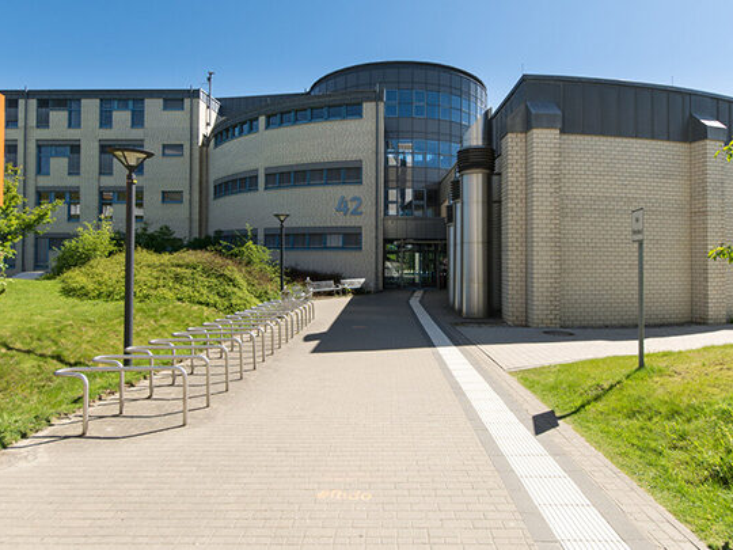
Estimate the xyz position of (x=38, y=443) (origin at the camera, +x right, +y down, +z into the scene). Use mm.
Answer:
(-3395, 1742, 4695)

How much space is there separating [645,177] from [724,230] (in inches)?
115

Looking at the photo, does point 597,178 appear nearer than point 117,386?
No

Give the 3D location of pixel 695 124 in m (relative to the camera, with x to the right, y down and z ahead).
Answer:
(10.11, -4.63, 14.02)

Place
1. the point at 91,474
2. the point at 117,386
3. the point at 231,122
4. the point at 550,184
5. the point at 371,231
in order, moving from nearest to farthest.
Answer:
the point at 91,474, the point at 117,386, the point at 550,184, the point at 371,231, the point at 231,122

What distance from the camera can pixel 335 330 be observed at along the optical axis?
13.1 metres

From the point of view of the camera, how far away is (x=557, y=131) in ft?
43.0

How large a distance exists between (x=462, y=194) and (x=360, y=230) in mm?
11860

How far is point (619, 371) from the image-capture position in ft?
22.8

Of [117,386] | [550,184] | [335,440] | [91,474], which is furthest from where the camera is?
[550,184]

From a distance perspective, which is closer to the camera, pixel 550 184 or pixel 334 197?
pixel 550 184

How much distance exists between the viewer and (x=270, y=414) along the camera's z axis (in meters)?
5.70

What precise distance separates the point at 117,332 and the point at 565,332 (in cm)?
1103

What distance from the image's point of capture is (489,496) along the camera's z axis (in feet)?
12.1

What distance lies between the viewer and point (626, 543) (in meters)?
3.02

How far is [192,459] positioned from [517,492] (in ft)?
9.77

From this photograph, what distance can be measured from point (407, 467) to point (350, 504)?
83 cm

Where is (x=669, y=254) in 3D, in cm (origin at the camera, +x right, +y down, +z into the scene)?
(934, -63, 1405)

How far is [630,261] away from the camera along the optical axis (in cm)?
1364

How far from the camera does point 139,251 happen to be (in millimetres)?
19829

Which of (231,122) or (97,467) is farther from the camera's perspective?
(231,122)

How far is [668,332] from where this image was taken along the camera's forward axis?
41.3 feet

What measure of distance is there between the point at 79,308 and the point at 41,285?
17.8 ft
